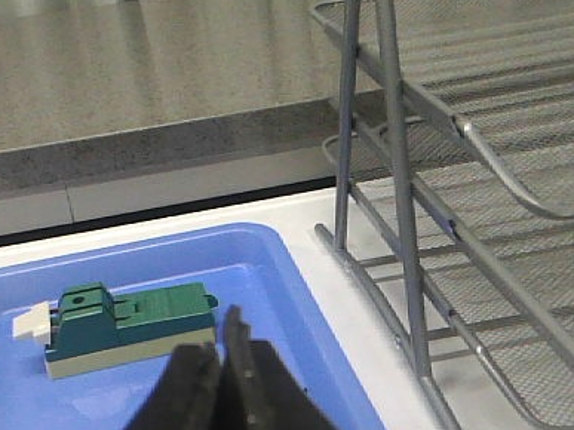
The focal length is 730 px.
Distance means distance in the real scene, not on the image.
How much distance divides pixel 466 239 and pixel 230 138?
1.156ft

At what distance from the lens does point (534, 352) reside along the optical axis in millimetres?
482

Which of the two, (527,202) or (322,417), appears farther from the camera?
(527,202)

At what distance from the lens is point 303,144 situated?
0.705 meters

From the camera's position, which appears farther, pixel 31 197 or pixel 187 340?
pixel 31 197

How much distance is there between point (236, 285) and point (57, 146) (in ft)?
0.706

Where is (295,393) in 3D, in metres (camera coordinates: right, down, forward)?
(0.001, 0.023, 0.095)

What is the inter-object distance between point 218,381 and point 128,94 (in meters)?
0.685

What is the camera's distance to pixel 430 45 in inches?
23.41

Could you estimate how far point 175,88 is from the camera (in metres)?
0.760

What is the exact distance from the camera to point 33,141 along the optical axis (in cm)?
65.1

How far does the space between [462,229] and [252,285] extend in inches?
9.40

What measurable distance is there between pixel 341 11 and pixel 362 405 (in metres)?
0.321

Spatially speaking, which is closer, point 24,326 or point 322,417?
point 322,417

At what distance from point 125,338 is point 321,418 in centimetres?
42.8

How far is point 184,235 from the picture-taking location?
23.88 inches

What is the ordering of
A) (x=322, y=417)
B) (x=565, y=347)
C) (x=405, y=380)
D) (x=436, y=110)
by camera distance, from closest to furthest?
(x=322, y=417) < (x=565, y=347) < (x=436, y=110) < (x=405, y=380)

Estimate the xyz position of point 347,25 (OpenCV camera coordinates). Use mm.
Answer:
(38, -121, 472)

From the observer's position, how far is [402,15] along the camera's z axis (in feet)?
2.043

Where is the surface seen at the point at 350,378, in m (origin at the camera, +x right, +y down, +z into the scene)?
(0.037, 0.097, 0.436)

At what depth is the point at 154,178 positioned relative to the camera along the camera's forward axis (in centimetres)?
68.8

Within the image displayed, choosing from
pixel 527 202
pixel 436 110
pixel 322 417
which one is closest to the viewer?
pixel 322 417

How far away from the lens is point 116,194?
2.250 ft
